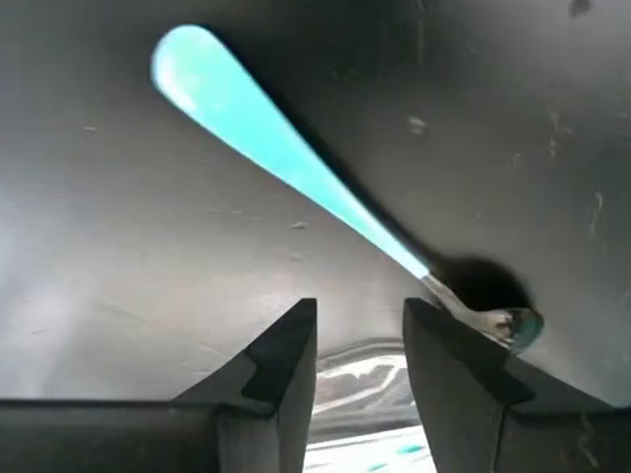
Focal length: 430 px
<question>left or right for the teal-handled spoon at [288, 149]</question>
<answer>left</answer>
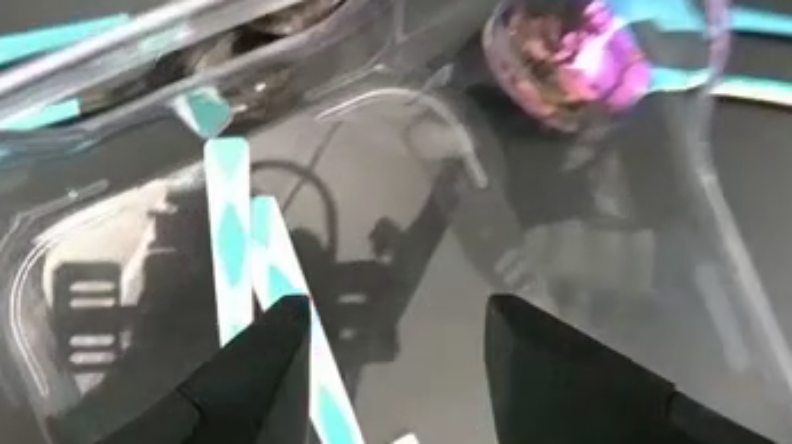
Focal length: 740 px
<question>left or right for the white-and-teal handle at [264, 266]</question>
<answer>left</answer>
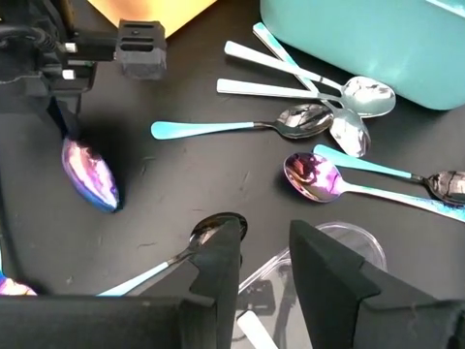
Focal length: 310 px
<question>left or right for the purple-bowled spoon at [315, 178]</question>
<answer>right</answer>
